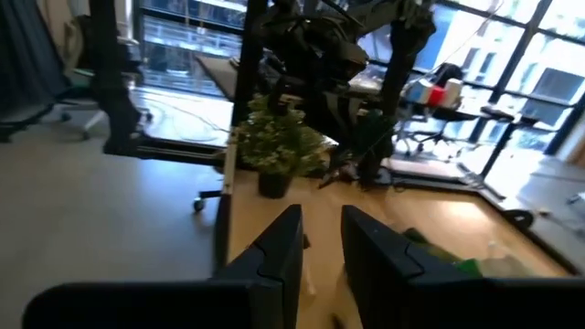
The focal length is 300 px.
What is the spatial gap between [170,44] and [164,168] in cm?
191.4

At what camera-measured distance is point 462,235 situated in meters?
0.674

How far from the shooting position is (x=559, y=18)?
12.069 feet

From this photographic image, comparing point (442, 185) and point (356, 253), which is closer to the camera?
point (356, 253)

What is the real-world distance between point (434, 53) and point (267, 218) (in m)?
3.964

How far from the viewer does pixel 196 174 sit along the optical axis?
207.7 centimetres

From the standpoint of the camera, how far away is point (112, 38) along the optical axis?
55.3 cm

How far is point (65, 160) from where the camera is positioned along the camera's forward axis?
6.215 feet

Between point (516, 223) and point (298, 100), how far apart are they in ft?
2.318

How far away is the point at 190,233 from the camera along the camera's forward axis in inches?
62.06

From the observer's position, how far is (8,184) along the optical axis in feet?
5.218

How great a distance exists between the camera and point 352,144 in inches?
15.71

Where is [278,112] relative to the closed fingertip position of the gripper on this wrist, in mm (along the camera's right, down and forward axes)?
(-39, -93, 315)

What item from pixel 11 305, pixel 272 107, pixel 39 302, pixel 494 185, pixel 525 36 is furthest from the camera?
pixel 525 36

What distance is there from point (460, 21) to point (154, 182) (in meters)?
3.865

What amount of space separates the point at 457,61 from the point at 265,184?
4077 millimetres

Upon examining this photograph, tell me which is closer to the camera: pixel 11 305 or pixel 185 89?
pixel 11 305

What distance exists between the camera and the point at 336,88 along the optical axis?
419 mm

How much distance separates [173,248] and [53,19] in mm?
2364

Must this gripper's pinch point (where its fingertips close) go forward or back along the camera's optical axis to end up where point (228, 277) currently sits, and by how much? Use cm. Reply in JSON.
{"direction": "back", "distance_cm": 5.0}

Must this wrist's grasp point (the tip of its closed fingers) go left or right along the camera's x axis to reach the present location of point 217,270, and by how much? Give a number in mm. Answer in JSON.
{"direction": "left", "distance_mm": 129}

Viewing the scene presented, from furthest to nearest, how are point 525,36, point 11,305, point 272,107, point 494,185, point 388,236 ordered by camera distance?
point 525,36 > point 494,185 > point 11,305 > point 272,107 > point 388,236

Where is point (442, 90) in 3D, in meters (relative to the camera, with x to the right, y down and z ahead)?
(1.168, -0.601, 2.387)

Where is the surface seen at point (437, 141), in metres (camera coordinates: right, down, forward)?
(1.810, -0.312, 3.853)

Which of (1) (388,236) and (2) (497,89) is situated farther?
(2) (497,89)

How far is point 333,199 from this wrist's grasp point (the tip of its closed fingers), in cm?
58.3

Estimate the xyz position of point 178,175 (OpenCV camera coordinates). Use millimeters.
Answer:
(-820, 68, 2023)
